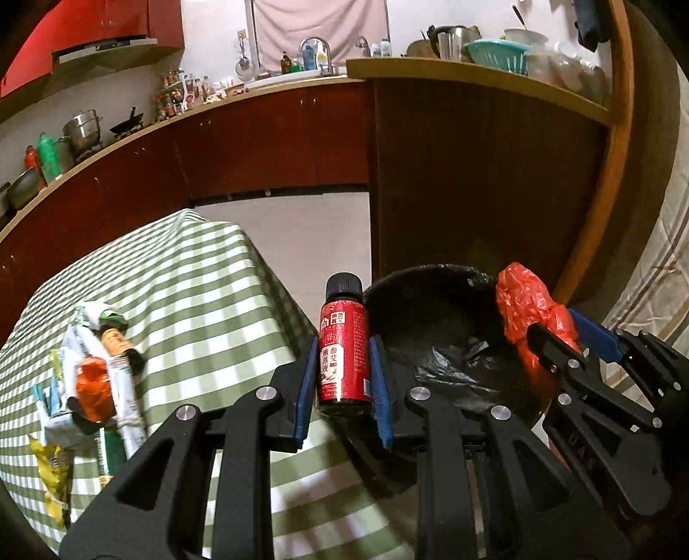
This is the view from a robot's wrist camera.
Along the camera's viewing axis, the spot at pixel (446, 183) is 19.4in out.
The z-distance from the camera to the spot at pixel (274, 250) is 52.2in.
As the crow flies, the spot at pixel (274, 250) to the spot at pixel (159, 412) is 48.9in.
